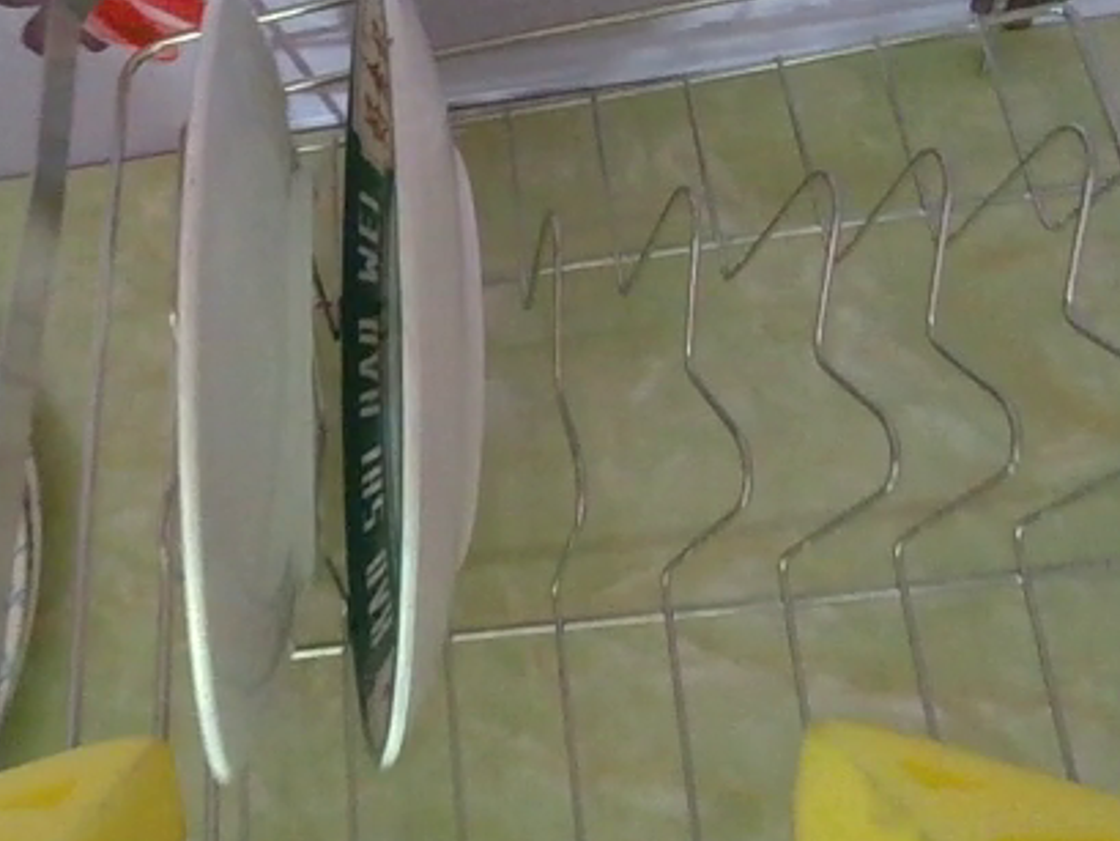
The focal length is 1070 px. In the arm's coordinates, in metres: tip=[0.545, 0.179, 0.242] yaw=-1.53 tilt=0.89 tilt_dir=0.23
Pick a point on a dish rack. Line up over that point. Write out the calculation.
Dish rack: pixel (872, 417)
Going straight down, the gripper lands at: (671, 828)
Gap right in the image ≈ 0.071 m
Gap up in the image ≈ 0.111 m
Image right, in the arm's axes = (cos(yaw), sin(yaw)) = (cos(-1.53), sin(-1.53)) = (0.041, -0.999)
Image up, in the arm's axes = (-sin(yaw), cos(yaw)) = (0.999, 0.041)
Move = gap right · image right + gap up · image up = 0.071 · (0.041, -0.999) + 0.111 · (0.999, 0.041) = (0.114, -0.066) m
Target = tip + move = (0.545, 0.179) + (0.114, -0.066) = (0.659, 0.113) m
Distance to move = √(0.114² + (-0.066)²) = 0.132 m
Lined up before moving (within 0.02 m)? 0.132 ≥ 0.02, so no
